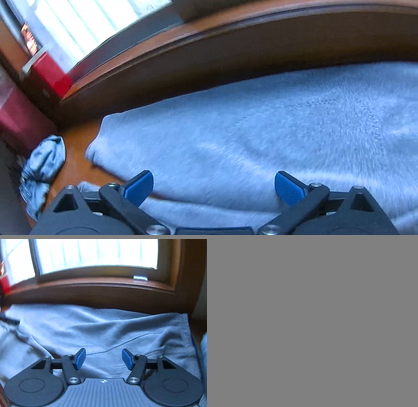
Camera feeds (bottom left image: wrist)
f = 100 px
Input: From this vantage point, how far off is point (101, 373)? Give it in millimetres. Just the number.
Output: 197
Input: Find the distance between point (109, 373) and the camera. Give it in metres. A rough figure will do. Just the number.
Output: 0.20
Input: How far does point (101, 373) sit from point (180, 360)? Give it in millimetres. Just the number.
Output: 194
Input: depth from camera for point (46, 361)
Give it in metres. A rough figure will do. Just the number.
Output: 0.08
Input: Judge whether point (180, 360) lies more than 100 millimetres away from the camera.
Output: yes
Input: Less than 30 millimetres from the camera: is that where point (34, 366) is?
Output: no
